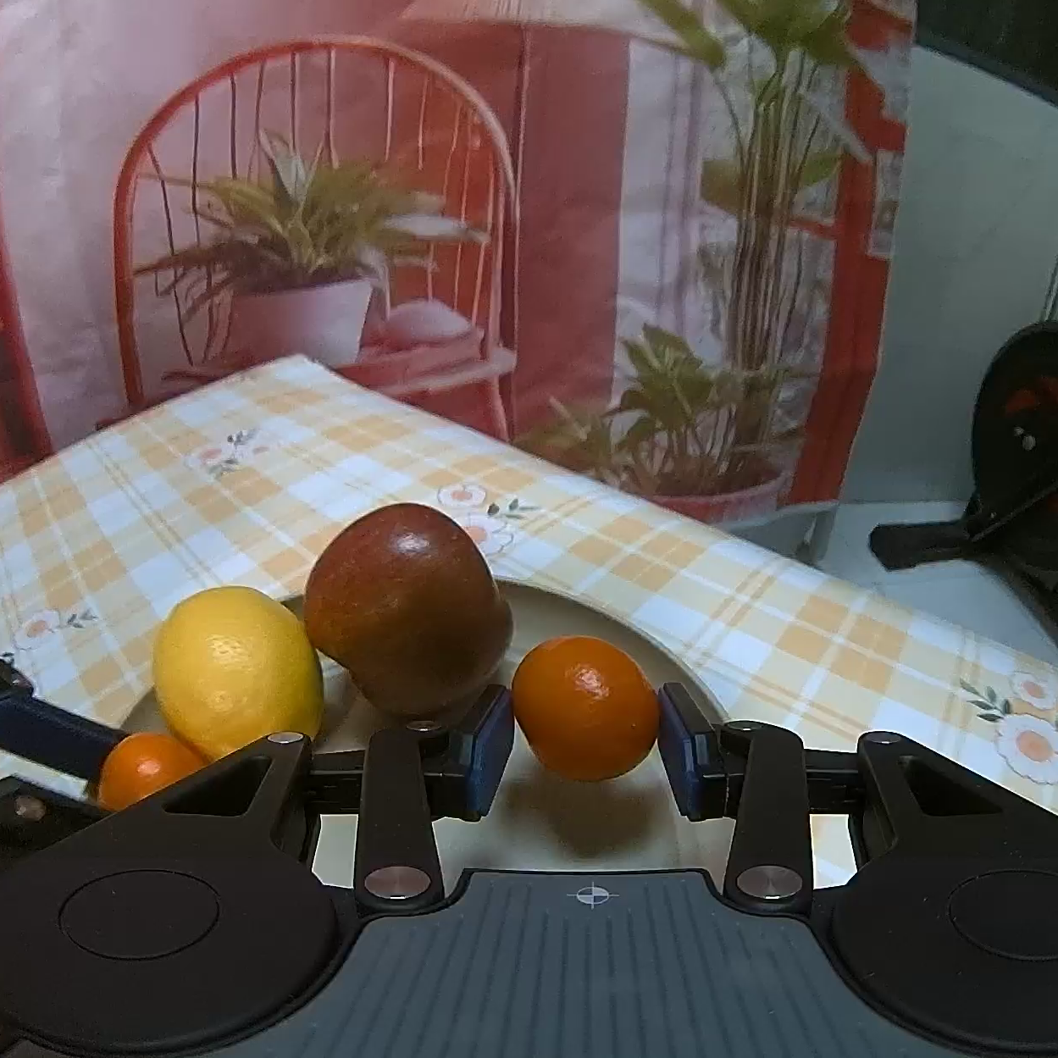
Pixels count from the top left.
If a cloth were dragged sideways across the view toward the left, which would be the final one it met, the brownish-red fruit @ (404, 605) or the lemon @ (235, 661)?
the lemon
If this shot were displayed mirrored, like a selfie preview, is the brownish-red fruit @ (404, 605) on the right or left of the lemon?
left
